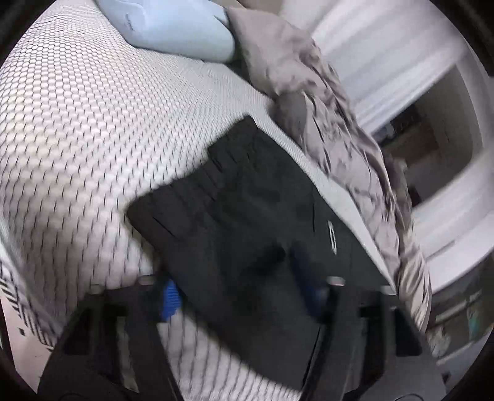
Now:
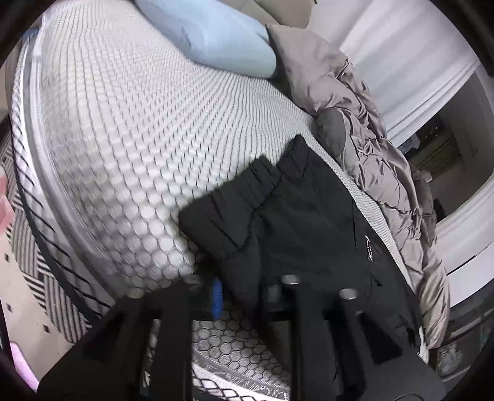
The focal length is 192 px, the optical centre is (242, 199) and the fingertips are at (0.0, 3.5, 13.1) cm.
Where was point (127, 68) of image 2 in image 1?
[59, 62]
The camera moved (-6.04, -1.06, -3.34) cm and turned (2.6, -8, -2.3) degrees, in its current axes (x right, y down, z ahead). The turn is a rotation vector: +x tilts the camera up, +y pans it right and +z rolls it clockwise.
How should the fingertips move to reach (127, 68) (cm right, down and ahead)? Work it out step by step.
Same point in image 1: (59, 62)
Lens distortion: too large to triangulate
Depth by eye ≈ 16.9 cm
Right of the camera ≈ -14.8 cm
Down from the camera ≈ -16.8 cm
Offset = (right, down, depth) − fingertips = (-14.8, -16.8, 16.9) − (0.0, 3.5, 13.1) = (-14.8, -20.3, 3.8) cm
Would the fingertips close on that exact spot? no
